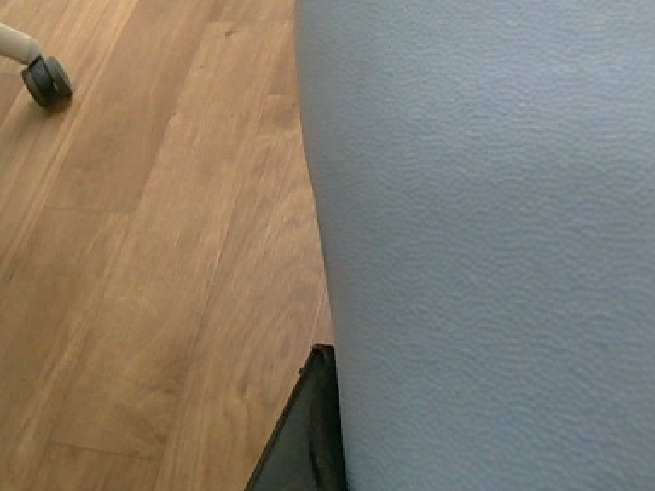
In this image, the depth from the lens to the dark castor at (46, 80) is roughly 0.763 m.
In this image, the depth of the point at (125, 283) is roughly 0.644 m.
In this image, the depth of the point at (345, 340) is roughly 0.073 m.
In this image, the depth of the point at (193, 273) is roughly 0.639 m.
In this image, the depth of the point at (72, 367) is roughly 0.607 m.
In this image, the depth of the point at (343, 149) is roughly 0.069 m.
